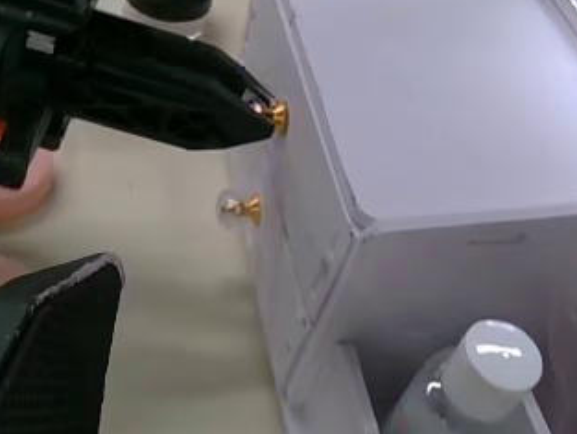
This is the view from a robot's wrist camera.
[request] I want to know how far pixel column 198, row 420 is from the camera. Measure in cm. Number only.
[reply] 28
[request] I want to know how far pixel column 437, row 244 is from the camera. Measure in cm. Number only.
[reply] 22
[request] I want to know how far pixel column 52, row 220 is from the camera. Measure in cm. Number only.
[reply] 33
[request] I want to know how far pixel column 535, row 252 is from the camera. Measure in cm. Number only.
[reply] 23
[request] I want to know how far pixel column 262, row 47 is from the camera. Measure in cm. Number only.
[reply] 30
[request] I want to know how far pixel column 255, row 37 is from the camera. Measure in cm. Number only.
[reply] 31
